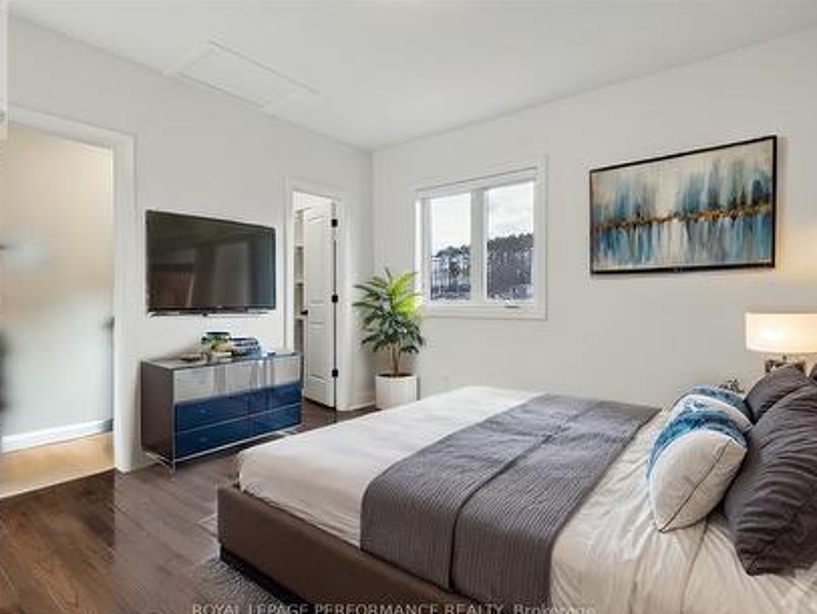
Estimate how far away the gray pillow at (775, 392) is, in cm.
178.5
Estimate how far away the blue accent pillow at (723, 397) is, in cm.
192.3
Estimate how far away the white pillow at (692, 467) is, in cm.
125.0
